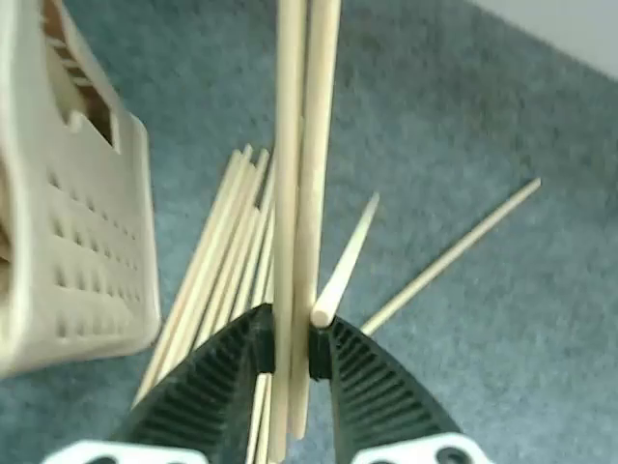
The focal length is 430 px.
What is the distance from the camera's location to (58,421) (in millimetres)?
239

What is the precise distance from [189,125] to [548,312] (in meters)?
0.266

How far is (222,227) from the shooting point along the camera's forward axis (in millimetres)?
270

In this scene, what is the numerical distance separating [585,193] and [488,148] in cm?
7.9

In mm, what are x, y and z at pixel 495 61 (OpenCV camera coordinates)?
(128, -125, 320)

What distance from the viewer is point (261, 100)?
288 millimetres

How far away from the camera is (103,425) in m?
0.242

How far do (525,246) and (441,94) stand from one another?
0.121 meters

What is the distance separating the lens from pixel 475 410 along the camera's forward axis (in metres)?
0.273

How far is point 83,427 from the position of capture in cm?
24.0

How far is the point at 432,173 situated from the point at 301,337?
204mm

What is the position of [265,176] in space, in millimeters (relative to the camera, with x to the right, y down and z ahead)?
(-36, -36, 282)

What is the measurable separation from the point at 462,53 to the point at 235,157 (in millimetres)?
181

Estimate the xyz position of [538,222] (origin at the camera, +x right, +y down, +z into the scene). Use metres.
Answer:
(0.151, -0.007, 0.304)

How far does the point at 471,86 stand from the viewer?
31.4 cm

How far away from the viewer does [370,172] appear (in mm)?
292

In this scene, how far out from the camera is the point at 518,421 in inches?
10.86

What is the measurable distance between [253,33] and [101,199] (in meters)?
0.163
